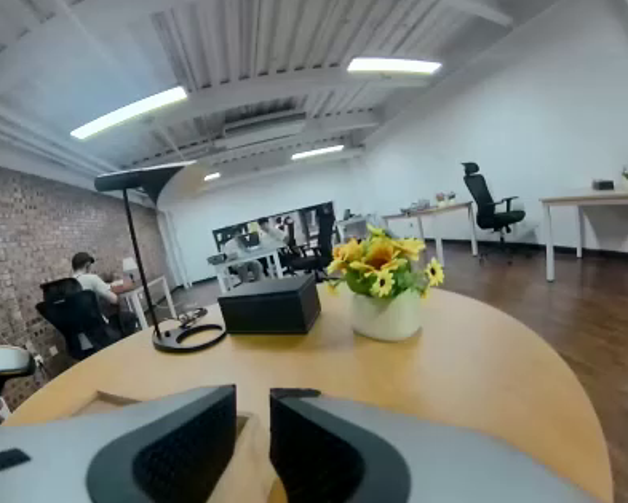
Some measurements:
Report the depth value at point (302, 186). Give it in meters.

Roughly 6.111 meters.

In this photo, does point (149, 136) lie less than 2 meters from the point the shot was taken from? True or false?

false

